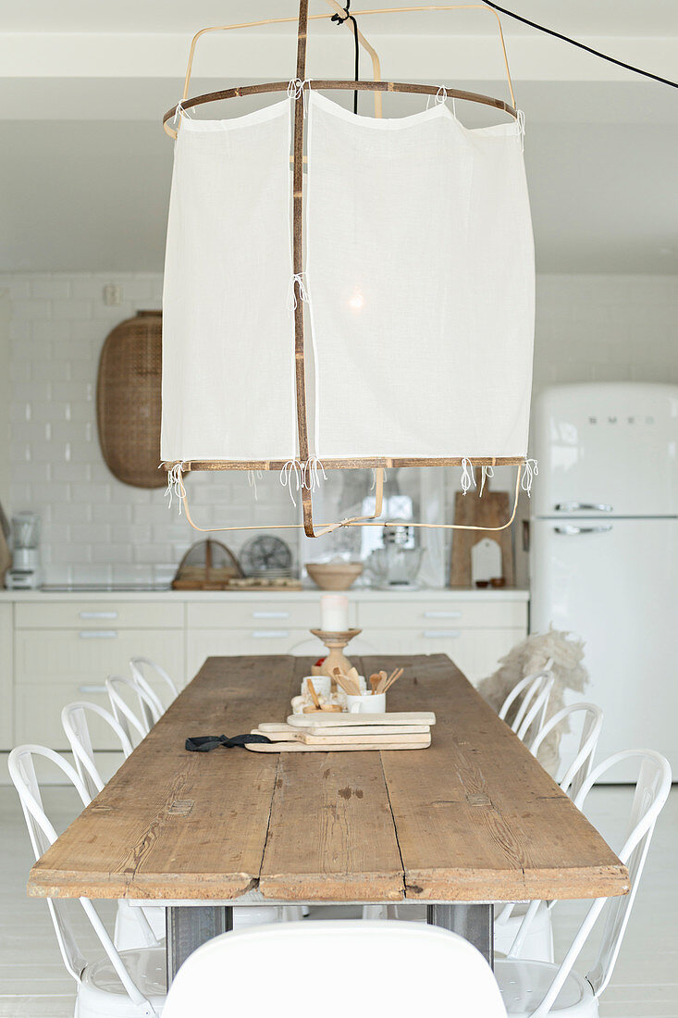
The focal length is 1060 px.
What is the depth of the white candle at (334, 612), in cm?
286.9
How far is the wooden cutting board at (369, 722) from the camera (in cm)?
242.2
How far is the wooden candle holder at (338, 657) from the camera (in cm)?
286.7
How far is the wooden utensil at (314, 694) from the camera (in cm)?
262.5
